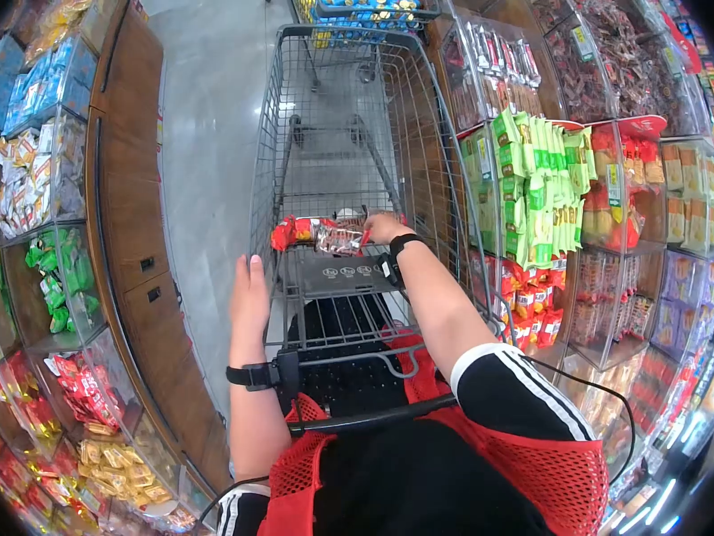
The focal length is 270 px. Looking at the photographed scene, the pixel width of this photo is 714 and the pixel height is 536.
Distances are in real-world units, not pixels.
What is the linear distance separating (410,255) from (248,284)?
0.260m

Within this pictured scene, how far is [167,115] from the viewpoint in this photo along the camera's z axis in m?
0.973

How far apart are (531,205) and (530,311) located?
0.367m

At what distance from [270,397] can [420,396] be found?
10.74 inches

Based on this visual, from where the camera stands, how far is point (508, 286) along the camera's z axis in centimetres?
59.7

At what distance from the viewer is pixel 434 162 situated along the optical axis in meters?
0.825

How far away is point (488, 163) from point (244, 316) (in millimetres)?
550

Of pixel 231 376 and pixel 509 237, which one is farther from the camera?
pixel 509 237

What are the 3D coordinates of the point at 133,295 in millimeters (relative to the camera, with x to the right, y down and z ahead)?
(-801, 109, 739)

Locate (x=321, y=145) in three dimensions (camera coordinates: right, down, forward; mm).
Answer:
(-173, -596, 1240)

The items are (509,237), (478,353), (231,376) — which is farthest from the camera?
(509,237)

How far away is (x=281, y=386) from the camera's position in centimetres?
34.7

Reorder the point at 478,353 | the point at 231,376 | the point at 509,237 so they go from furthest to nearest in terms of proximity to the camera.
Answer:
1. the point at 509,237
2. the point at 231,376
3. the point at 478,353

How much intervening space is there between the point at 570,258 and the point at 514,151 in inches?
15.52

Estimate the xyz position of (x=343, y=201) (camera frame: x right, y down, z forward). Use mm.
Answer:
(-69, -355, 1436)

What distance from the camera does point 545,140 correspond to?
44.7 centimetres

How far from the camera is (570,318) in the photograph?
626mm

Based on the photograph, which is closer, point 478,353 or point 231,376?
point 478,353

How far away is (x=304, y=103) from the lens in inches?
46.26

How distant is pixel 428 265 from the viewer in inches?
16.25

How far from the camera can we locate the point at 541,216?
0.440 m

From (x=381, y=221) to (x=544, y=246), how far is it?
1.225ft
